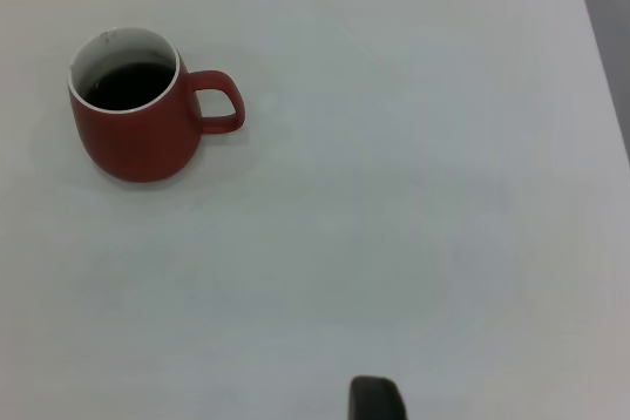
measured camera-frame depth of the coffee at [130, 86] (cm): 55.7
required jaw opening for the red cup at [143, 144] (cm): 9.7
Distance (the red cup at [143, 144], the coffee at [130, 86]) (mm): 65
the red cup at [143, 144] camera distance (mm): 518
